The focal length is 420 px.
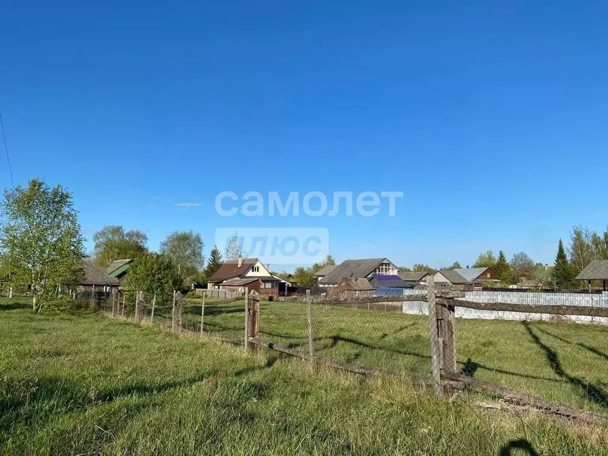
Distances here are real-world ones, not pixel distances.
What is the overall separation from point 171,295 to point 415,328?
557 inches

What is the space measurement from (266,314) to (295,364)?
19.0m

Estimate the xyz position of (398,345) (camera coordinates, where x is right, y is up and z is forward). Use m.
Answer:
(2.68, -3.34, 11.91)

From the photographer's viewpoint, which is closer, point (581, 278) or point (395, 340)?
point (395, 340)

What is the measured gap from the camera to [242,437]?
3906 mm

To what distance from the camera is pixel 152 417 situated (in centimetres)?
431

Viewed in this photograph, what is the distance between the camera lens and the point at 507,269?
261 ft

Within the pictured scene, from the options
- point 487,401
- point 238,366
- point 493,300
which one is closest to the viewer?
point 487,401

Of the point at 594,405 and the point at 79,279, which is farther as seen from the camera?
the point at 79,279

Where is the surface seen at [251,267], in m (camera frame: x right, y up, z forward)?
(-8.43, -6.33, 67.38)

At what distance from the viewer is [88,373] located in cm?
668

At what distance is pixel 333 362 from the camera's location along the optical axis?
7012 millimetres

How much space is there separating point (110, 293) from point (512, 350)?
49932 millimetres

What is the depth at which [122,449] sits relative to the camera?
3.59 metres

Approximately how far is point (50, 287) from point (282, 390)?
74.3ft

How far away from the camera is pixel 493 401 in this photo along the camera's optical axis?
4875 millimetres

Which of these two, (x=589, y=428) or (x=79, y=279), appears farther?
(x=79, y=279)

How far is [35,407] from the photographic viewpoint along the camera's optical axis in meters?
4.66

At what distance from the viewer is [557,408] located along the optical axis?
14.0ft

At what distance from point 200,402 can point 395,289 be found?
145 ft

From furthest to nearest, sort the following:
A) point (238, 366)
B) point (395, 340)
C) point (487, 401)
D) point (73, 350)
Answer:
point (395, 340) → point (73, 350) → point (238, 366) → point (487, 401)

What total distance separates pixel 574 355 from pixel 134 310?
2077cm

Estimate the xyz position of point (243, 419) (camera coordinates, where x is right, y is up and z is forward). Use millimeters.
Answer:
(-629, -2000, 4387)
